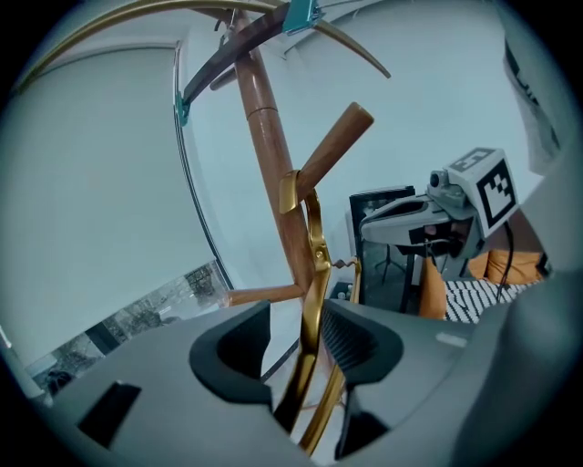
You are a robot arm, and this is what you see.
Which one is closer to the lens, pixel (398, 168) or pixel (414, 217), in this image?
pixel (414, 217)
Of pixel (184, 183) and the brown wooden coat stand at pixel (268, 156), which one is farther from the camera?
pixel (184, 183)
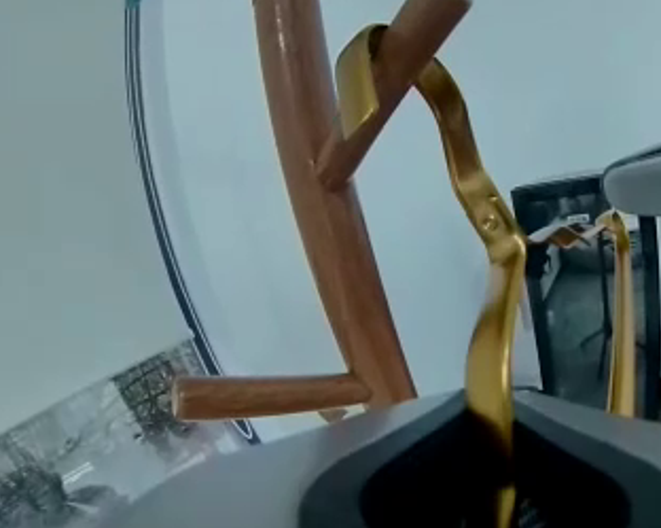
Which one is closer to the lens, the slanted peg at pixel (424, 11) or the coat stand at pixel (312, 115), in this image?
the slanted peg
